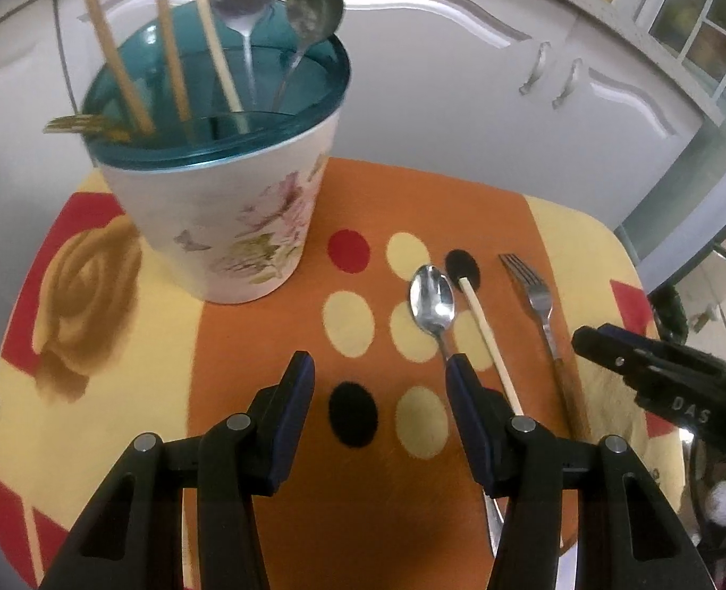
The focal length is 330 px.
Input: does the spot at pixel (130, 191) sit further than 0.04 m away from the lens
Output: Yes.
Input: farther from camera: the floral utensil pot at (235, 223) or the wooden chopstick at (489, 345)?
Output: wooden chopstick
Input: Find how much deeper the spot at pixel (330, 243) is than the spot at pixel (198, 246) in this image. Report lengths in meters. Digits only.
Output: 0.097
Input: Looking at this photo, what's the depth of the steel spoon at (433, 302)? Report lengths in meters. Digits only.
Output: 0.194
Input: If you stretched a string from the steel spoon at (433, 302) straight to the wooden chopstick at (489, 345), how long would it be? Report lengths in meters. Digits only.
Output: 0.048
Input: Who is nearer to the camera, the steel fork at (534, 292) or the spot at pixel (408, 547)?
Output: spot at pixel (408, 547)
